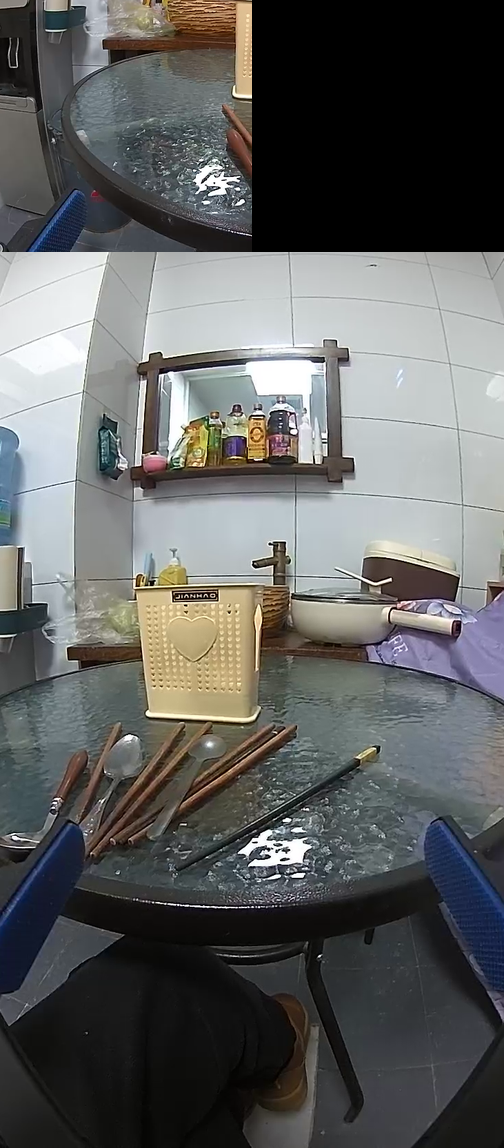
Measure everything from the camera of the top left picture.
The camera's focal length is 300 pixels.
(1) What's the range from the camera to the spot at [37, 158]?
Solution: 107.9 centimetres
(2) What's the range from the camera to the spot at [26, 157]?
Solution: 110.1 centimetres
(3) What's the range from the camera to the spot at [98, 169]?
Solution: 28.6 centimetres
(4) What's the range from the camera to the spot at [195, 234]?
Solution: 21.0 centimetres
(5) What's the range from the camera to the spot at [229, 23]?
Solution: 91.7 centimetres
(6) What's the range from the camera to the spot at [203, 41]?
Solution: 92.8 centimetres
